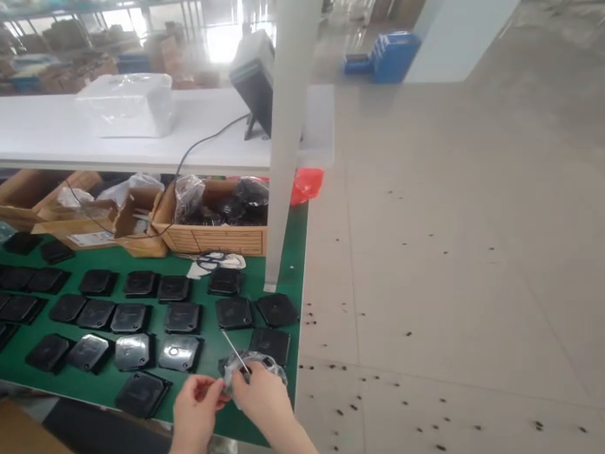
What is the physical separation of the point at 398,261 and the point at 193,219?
4.246 ft

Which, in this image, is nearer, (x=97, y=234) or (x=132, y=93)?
(x=132, y=93)

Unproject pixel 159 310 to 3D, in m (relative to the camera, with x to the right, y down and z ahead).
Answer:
(-0.356, 0.287, 0.628)

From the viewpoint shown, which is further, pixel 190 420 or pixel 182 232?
pixel 182 232

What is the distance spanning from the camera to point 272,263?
60.2 cm

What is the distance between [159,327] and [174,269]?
0.666 ft

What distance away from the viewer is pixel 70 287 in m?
0.606

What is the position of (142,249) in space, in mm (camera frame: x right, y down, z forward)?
(-423, 79, 663)

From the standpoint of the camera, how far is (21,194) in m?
0.731

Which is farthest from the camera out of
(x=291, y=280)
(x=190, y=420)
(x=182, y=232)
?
(x=291, y=280)

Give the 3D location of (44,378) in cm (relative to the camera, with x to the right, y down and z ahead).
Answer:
(-55.5, 45.2, 44.9)

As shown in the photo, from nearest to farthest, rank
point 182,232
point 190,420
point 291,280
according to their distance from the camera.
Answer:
1. point 190,420
2. point 182,232
3. point 291,280

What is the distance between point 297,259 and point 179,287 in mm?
336

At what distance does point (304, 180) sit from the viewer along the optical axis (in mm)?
863

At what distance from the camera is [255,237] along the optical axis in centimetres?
65.5

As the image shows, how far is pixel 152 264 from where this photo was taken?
71.7 cm

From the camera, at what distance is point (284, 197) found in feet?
1.294

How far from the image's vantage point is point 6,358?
45.1 cm

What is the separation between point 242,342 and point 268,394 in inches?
7.89

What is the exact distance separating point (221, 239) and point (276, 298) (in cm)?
23.6

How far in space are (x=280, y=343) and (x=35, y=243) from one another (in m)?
0.889

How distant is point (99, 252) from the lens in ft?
2.400
